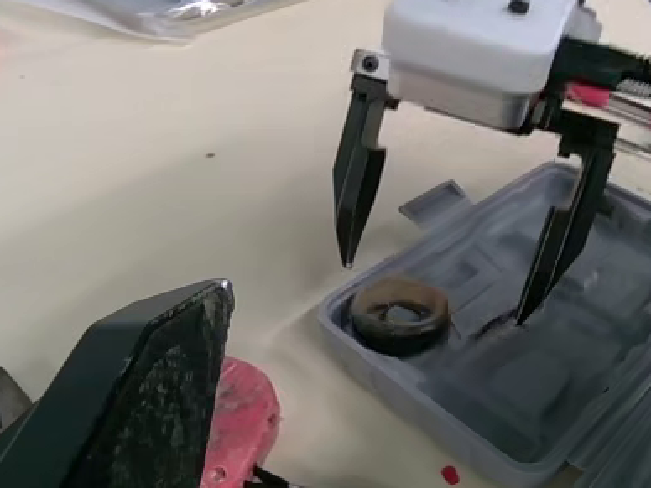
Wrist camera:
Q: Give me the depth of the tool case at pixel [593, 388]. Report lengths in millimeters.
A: Around 259 mm
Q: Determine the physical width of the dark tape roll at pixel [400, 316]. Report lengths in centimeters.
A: Around 4.1 cm
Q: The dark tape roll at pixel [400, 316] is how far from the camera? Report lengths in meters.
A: Around 0.279 m
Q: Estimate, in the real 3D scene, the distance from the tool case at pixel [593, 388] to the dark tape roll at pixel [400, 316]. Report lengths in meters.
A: Around 0.082 m
